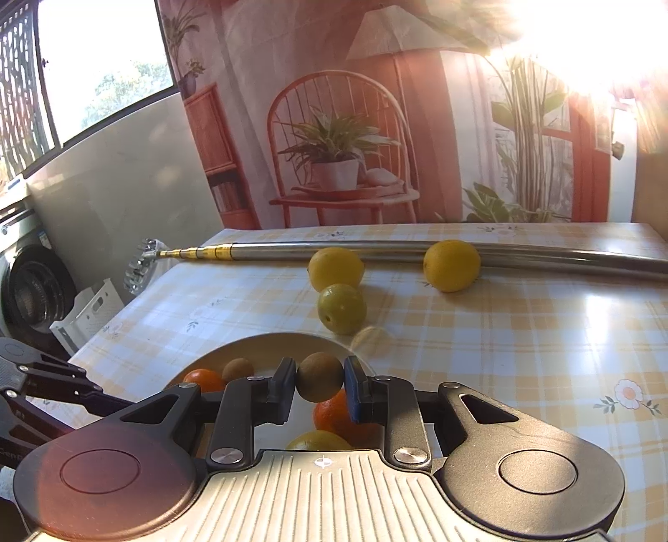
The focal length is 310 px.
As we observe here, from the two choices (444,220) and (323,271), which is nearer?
(323,271)

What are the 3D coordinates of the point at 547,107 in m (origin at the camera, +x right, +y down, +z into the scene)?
(0.479, -0.390, 0.440)

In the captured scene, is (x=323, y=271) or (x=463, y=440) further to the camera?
(x=323, y=271)

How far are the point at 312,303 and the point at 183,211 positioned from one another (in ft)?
3.716

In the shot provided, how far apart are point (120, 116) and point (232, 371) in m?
1.387

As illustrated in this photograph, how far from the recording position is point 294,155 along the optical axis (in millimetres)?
830

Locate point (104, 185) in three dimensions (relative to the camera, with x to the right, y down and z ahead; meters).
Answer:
(-0.969, -0.474, 1.089)

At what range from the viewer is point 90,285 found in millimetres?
1218

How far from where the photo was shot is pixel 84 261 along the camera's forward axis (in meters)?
1.185

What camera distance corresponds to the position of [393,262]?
380 mm

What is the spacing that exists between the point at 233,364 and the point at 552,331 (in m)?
0.289

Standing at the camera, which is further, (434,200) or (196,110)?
(196,110)

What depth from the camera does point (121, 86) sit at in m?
1.024

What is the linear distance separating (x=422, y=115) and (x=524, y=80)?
26.2 centimetres

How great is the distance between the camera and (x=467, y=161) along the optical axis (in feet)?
2.041

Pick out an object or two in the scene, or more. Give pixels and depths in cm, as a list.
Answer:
- small brown fruit (320, 376): 12.8 cm

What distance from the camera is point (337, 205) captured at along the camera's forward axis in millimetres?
864

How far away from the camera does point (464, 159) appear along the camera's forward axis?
0.624 meters
